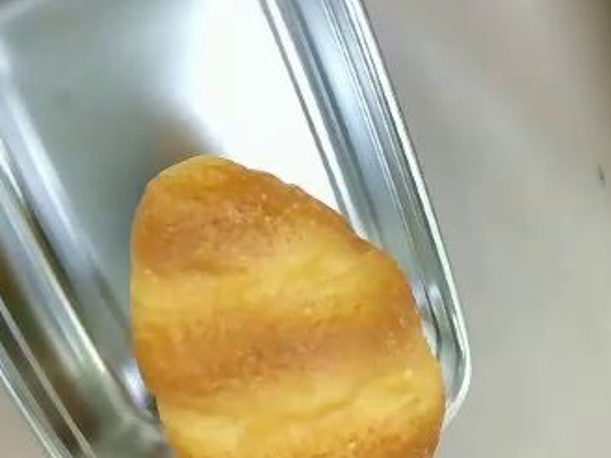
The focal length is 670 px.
<question>which of the spot at pixel <25, 236> and the spot at pixel <481, 254> does the camera see from farther away</question>
<answer>the spot at pixel <481, 254></answer>
<question>What's the distance from my viewpoint to the spot at pixel <69, 299>?</question>
<answer>approximately 22.2 centimeters</answer>
<question>How much distance separates the camera from the spot at pixel <121, 440>?</question>
<answer>approximately 22.3 centimeters</answer>
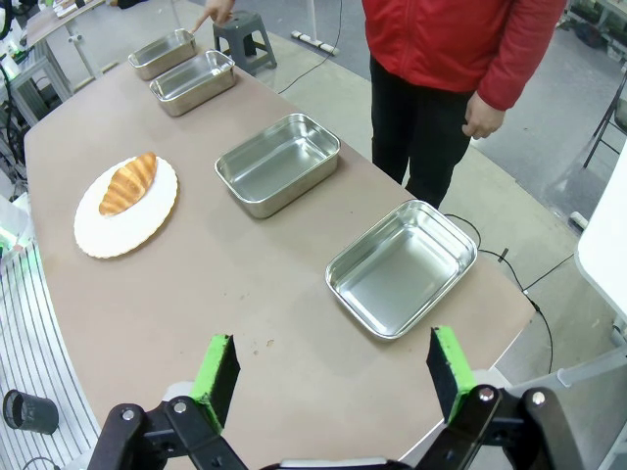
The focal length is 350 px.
<question>which of the spot at pixel <158, 33> and the spot at pixel <422, 343> does the camera see from farther away</question>
<answer>the spot at pixel <158, 33></answer>
<question>What's the distance from my viewpoint to the spot at pixel <72, 346>?</question>
<answer>approximately 45.9 centimeters</answer>
<question>How much distance separates the camera from the spot at pixel <231, 33>?</question>
<answer>approximately 187.9 centimeters</answer>
